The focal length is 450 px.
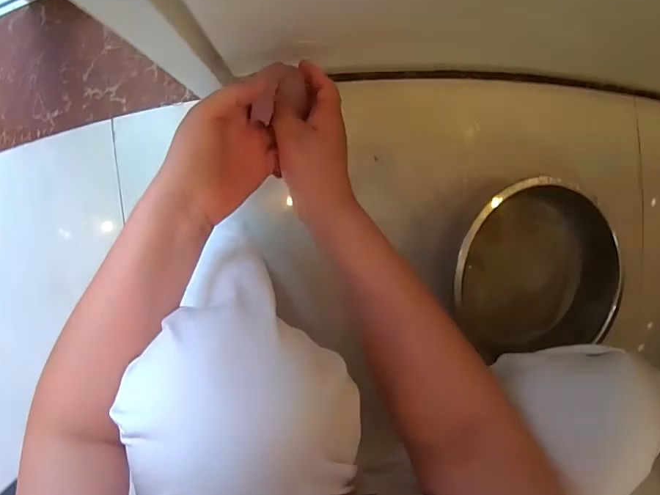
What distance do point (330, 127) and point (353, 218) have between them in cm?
7.8

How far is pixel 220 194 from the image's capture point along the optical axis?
0.323 metres

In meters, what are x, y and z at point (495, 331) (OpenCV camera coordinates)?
(0.238, 0.112, 0.606)

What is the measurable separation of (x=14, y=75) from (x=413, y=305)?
645 millimetres

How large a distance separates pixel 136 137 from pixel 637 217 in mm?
767

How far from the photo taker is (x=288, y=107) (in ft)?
1.186

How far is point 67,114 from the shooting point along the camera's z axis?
0.544m

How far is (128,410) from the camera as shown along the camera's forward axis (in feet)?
0.763

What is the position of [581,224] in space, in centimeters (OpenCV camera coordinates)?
(37.3, -4.6, 59.6)

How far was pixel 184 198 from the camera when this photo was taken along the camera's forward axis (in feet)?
0.999

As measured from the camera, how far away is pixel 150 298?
0.293 meters

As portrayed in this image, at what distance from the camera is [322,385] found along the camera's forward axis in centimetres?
23.2

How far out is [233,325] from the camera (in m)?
0.237

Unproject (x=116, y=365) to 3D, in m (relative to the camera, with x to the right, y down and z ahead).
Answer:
(-0.148, 0.080, 0.282)

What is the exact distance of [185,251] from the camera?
31.3cm
